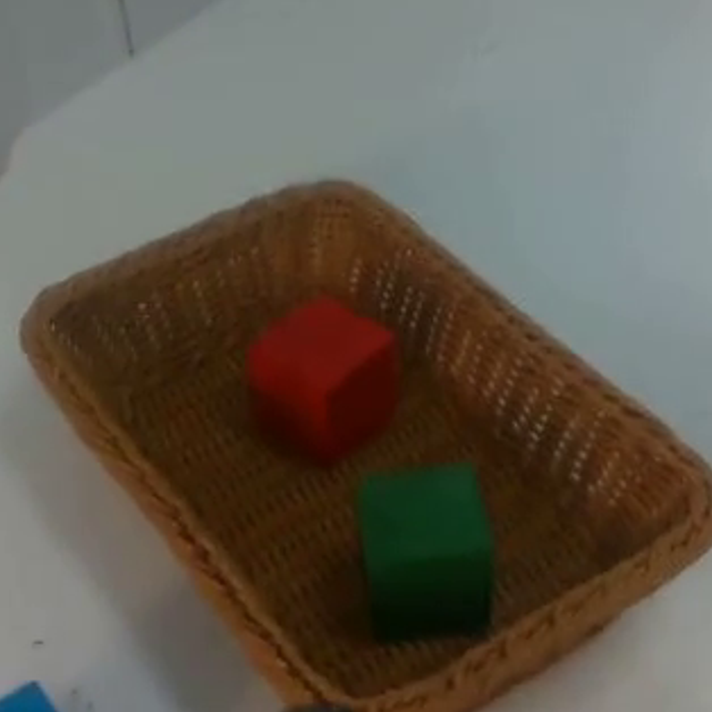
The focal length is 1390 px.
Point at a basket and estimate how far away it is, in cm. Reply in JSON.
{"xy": [602, 504], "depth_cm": 59.7}
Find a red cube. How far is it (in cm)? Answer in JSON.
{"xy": [325, 361], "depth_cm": 61.6}
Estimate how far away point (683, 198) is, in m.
0.789
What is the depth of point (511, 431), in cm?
63.6
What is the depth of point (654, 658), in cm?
56.8
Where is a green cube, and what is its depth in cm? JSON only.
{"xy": [420, 515], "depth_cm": 54.8}
